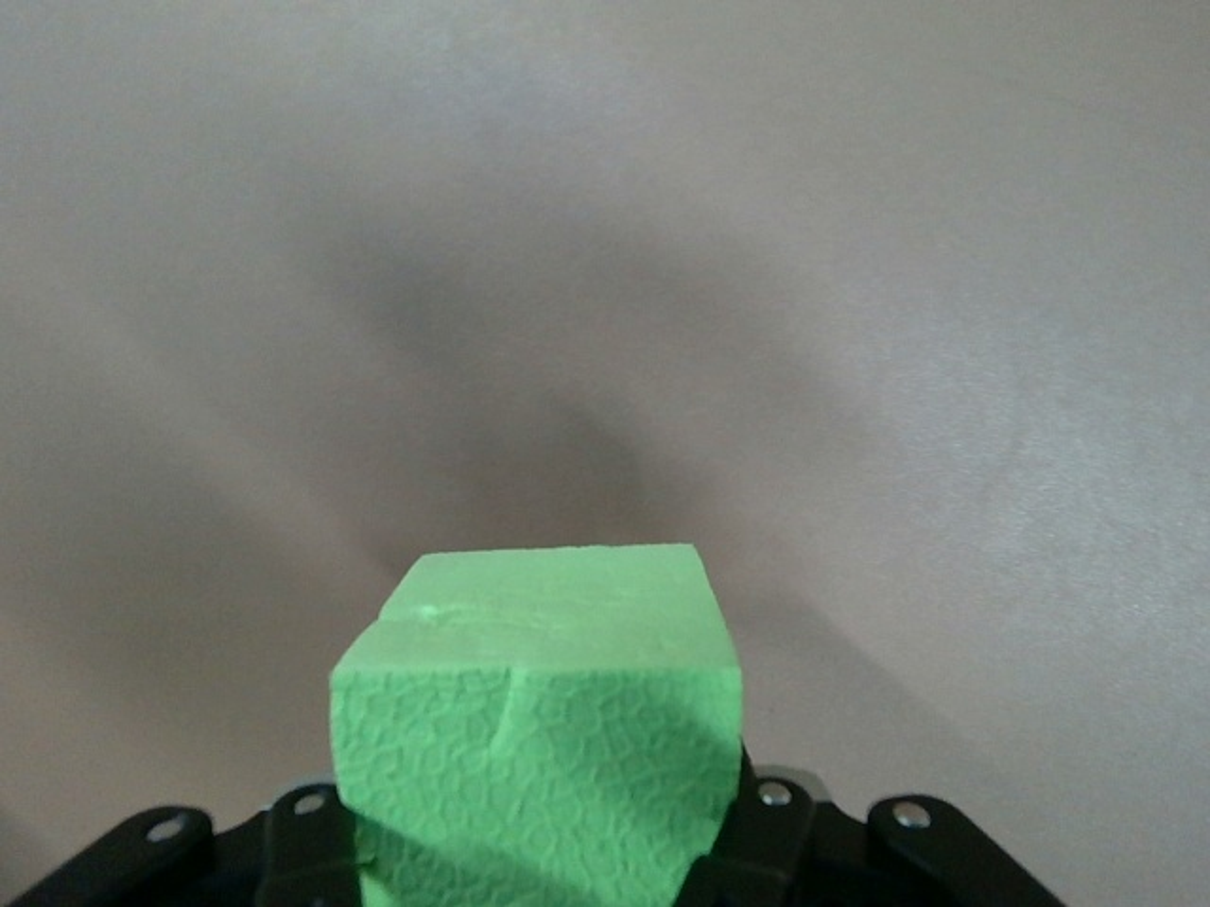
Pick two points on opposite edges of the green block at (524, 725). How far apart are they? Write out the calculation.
Real size ≈ 6.1 cm
Endpoints: (331, 725), (740, 725)
Apparent size = 740 − 331 = 409 px
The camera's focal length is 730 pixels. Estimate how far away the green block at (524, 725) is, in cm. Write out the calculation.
Distance from the camera = focal length × real size / apparent size = 730 × 6.1 / 409 = 10.9 cm
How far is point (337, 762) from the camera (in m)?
0.110
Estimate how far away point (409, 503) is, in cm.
24.5
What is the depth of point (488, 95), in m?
0.220
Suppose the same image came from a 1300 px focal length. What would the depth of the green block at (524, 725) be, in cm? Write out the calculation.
Distance from the camera = focal length × real size / apparent size = 1300 × 6.1 / 409 = 19.4 cm
